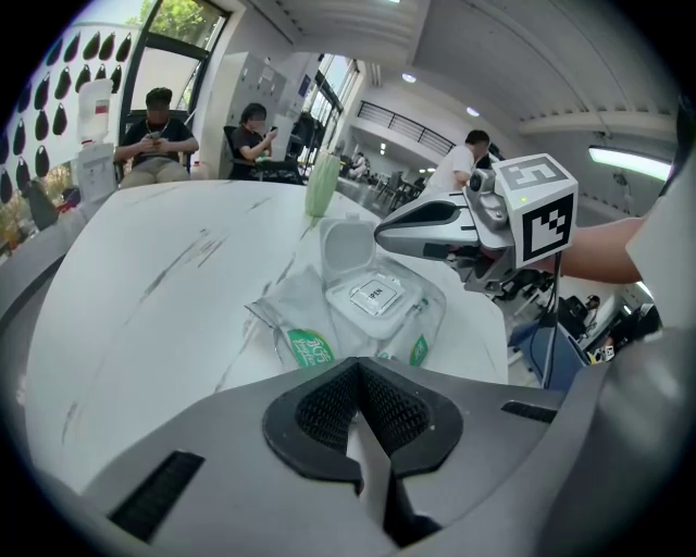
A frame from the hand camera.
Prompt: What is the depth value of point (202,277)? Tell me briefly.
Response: It's roughly 124 millimeters from the lens.

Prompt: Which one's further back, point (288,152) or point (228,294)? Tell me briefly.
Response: Point (288,152) is deeper.

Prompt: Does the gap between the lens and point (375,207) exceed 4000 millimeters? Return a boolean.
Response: false

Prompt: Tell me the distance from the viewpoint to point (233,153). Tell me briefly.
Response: Maybe 1148 millimeters.

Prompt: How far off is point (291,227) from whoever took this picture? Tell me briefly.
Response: Close to 261 millimeters.

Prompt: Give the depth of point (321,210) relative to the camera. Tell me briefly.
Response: It's roughly 326 millimeters from the lens.

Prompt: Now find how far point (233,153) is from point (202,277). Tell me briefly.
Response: About 1857 millimeters, straight-line.

